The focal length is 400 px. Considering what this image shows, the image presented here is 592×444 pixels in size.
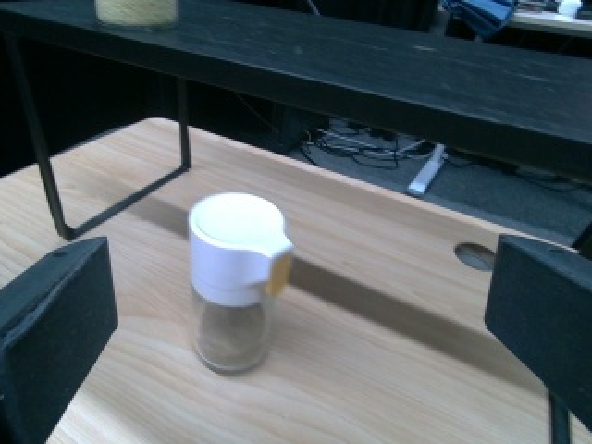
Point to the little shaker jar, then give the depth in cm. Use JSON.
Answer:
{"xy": [237, 280], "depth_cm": 23.1}

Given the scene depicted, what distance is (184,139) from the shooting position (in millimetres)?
512

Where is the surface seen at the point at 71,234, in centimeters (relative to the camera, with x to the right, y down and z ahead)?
(-22.9, 1.2, 39.0)

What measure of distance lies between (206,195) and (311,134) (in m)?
1.655

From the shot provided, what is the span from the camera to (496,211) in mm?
1712

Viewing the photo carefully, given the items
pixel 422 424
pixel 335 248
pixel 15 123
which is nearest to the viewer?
pixel 422 424

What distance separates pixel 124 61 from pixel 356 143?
6.551 ft

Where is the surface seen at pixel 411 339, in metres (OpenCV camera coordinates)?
(0.094, 0.097, 0.339)

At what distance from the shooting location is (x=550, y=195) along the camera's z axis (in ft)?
6.238

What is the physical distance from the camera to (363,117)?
0.195 metres

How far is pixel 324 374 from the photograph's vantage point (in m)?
0.300

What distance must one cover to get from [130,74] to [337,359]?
136.7 centimetres

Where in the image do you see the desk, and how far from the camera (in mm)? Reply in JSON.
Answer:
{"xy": [387, 369], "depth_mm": 311}

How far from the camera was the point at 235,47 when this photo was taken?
23.7cm

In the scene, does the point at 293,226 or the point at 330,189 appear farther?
the point at 330,189

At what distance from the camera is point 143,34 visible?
24.6 cm

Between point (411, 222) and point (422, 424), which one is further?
point (411, 222)

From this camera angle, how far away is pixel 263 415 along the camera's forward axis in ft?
0.876

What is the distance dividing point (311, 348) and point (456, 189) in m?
1.684
